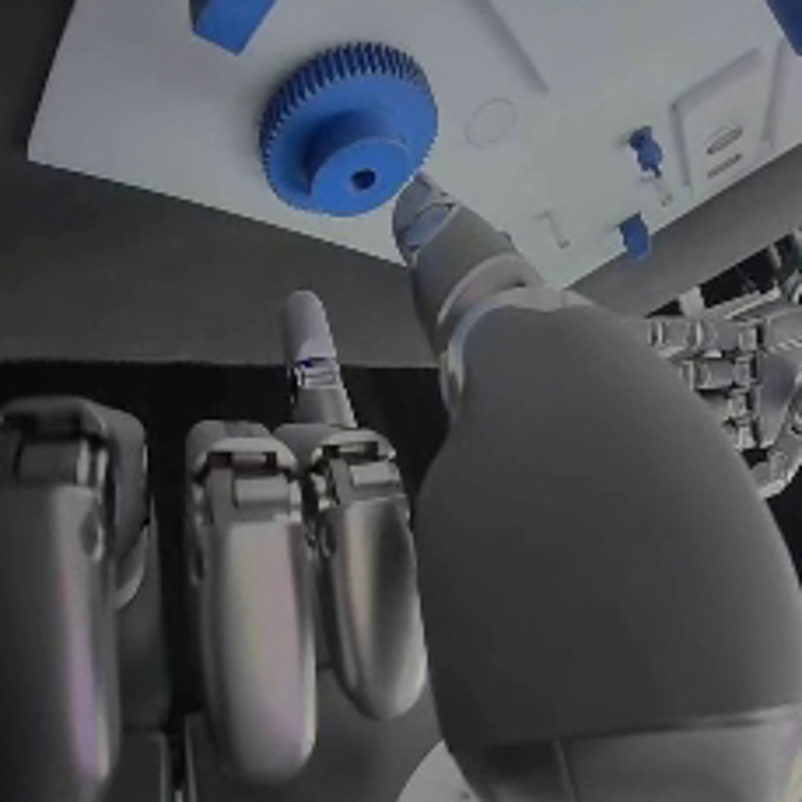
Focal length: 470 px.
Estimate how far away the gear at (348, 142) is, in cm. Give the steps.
Physical size ≈ 4.7 cm
Opposite edges: (348, 47), (348, 215)
Size in pixels = 215 − 47 = 168 px
Distance from the camera = focal length × physical size / size in pixels = 470 × 4.7 / 168 = 13.1 cm
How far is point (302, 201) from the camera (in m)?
0.158
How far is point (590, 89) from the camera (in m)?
0.164
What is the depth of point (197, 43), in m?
0.103
